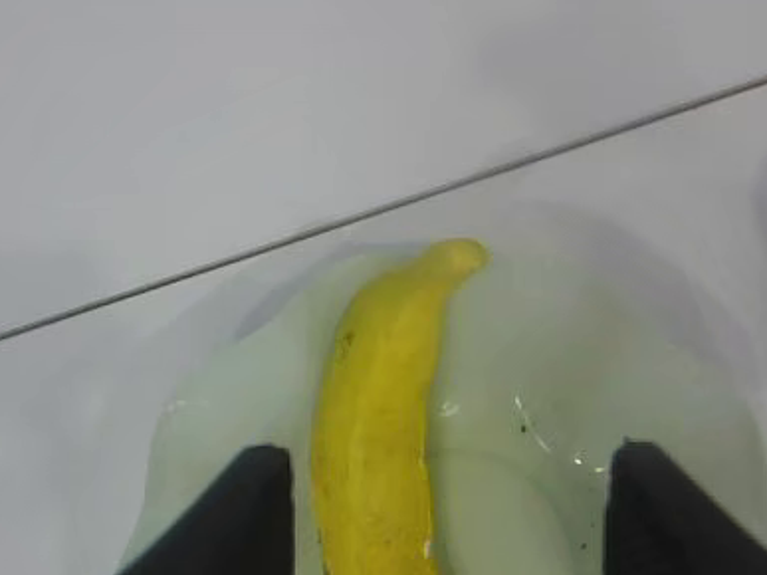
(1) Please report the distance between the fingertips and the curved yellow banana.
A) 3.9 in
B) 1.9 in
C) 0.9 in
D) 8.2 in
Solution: D
